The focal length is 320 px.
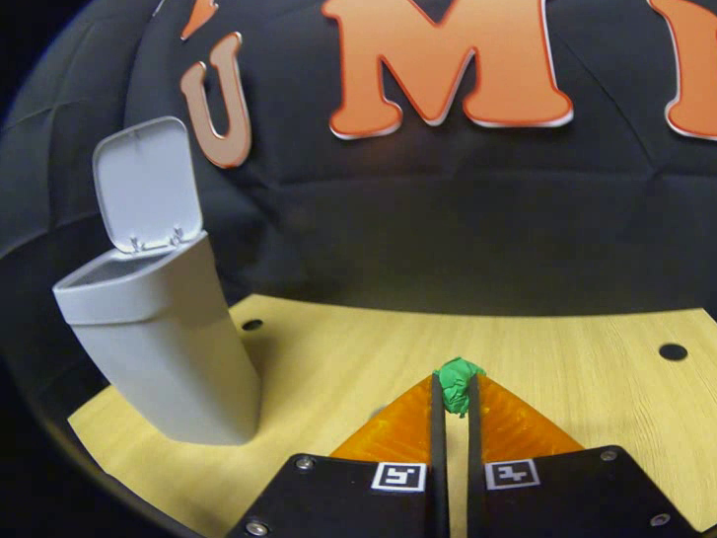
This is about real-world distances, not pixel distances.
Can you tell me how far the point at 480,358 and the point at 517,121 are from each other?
39.7 centimetres

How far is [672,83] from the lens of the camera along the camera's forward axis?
7.79 inches

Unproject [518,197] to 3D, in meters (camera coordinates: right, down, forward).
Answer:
(0.227, -0.116, 0.405)

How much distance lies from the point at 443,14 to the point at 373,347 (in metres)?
0.600

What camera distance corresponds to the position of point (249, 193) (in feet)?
2.044

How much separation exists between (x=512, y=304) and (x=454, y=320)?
4.37 inches

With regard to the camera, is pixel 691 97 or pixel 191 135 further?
pixel 191 135

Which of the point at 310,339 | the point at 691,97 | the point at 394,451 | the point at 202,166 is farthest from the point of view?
the point at 202,166

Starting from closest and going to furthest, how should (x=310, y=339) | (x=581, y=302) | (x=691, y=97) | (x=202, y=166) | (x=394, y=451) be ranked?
(x=394, y=451) < (x=691, y=97) < (x=581, y=302) < (x=310, y=339) < (x=202, y=166)

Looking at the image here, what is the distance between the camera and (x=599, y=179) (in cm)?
33.4

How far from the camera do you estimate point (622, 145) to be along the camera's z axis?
0.291m

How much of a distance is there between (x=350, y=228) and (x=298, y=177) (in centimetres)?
14.4

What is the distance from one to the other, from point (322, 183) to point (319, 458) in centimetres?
51.4

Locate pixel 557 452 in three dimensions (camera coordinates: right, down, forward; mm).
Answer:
(52, 64, 66)

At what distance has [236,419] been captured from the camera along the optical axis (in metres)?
0.343

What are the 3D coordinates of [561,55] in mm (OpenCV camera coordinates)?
(247, -324, 266)

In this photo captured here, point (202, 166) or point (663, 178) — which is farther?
point (202, 166)

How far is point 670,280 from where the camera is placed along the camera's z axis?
0.349 m

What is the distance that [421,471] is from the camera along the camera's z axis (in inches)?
2.64

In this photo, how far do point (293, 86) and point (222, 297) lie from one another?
1.311ft

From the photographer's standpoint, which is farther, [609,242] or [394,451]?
[609,242]

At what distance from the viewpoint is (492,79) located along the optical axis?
32.6cm

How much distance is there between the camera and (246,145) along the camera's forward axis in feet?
1.833
